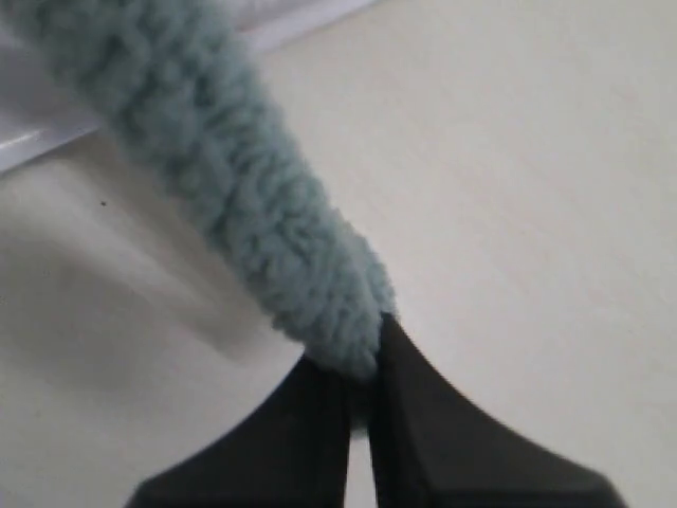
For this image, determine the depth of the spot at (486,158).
22.1cm from the camera.

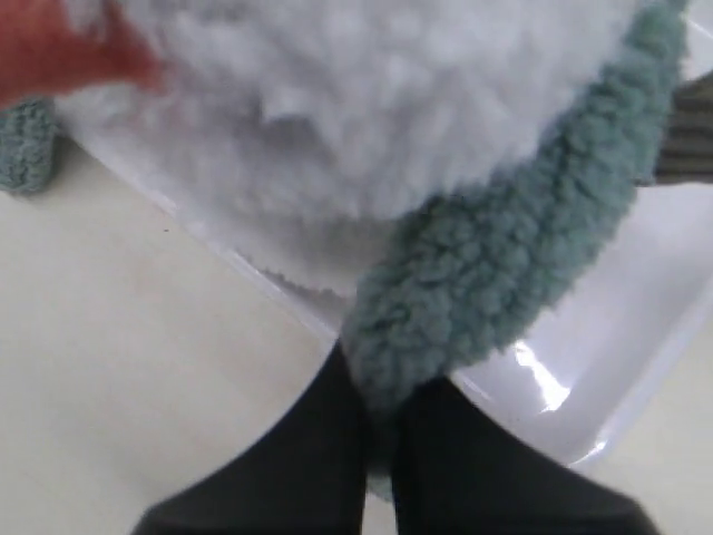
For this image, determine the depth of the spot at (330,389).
9.0cm from the camera.

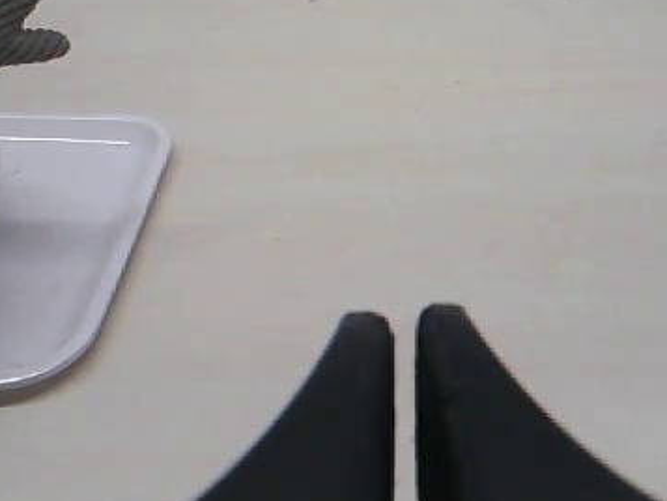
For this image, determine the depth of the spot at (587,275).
41.3cm from the camera.

